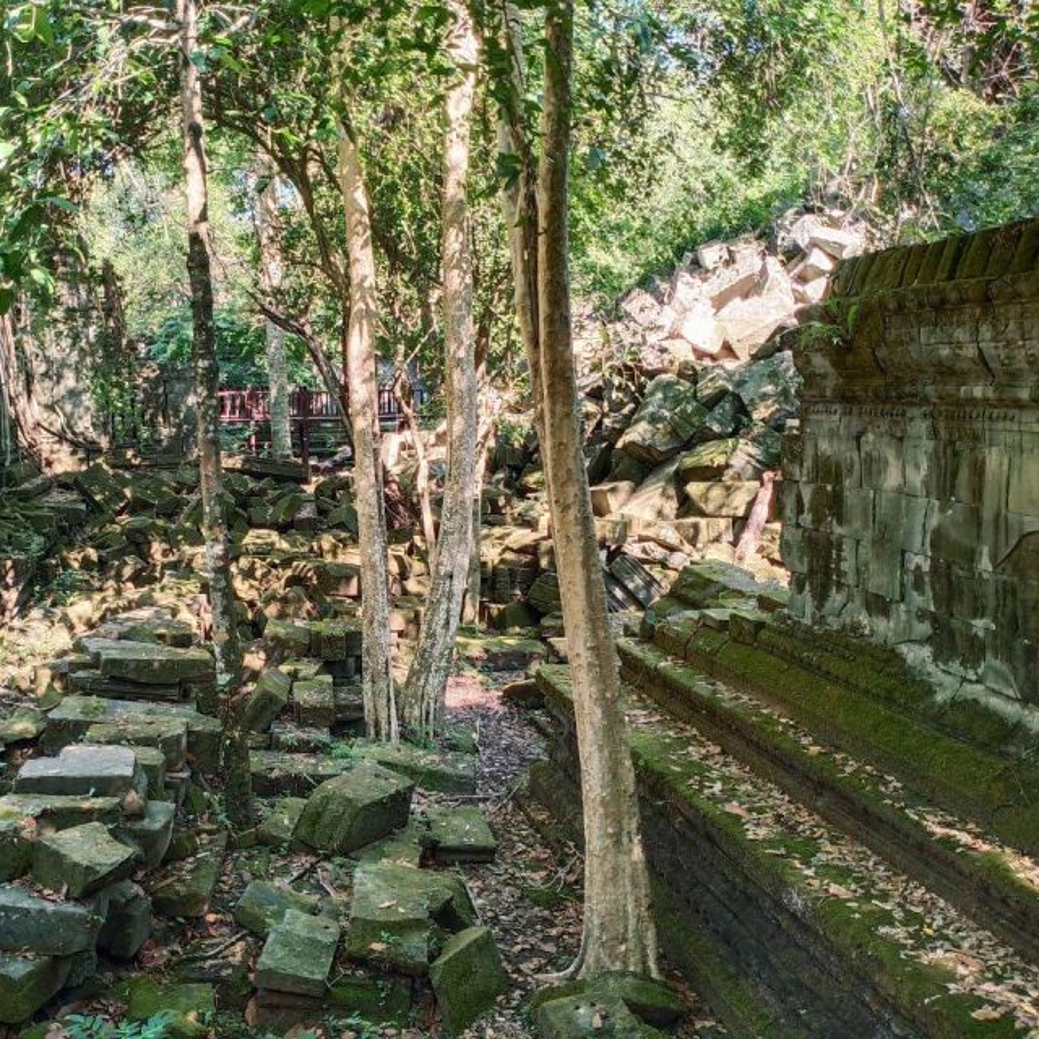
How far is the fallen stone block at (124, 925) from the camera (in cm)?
448.4
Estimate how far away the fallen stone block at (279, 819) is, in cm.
605.5
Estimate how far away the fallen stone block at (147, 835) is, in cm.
502.7
